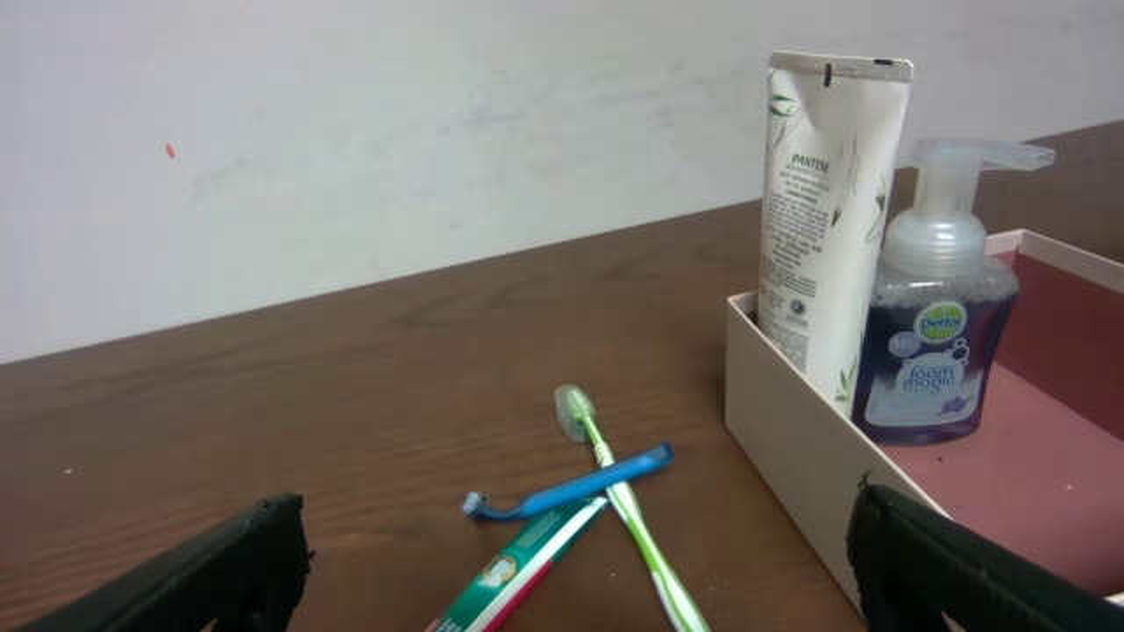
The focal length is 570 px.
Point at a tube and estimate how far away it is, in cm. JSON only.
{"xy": [836, 95], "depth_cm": 22.3}
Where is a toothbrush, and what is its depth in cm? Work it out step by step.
Location: (580, 488)
Edge pixels: (465, 513), (668, 462)
Apparent size = √((668 − 465)² + (513 − 462)²) = 209 px
Physical size ≈ 11.7 cm
Distance from the camera = focal length × physical size / apparent size = 570 × 11.7 / 209 = 31.9 cm
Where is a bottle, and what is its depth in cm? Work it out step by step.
Location: (945, 288)
Edge pixels: (904, 443), (983, 142)
Apparent size = √((983 − 904)² + (443 − 142)²) = 311 px
Physical size ≈ 16.2 cm
Distance from the camera = focal length × physical size / apparent size = 570 × 16.2 / 311 = 29.7 cm
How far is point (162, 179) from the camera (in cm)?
52.3
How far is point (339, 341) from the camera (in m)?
0.517
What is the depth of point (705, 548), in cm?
28.7
